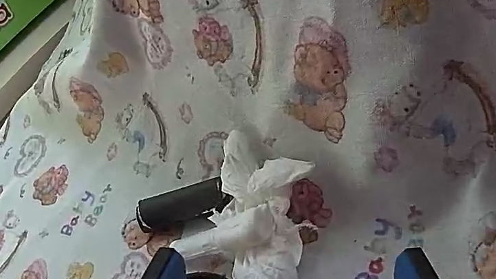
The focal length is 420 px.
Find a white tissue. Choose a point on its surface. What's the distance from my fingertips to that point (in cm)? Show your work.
Where the fingertips would meet: pixel (293, 262), depth ≈ 12.9 cm
White tissue: pixel (254, 230), depth ≈ 15.9 cm
Forward = object depth - fingertip depth = 15.9 - 12.9 = 3.0 cm
Right of the fingertips ≈ -1.5 cm
Down from the fingertips ≈ -0.4 cm
Total distance = √(forward² + right² + down²) = √(3.0² + (-1.5)² + (-0.4)²) = 3.4 cm
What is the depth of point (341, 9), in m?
0.137
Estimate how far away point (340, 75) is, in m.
0.150
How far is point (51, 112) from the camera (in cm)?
26.8
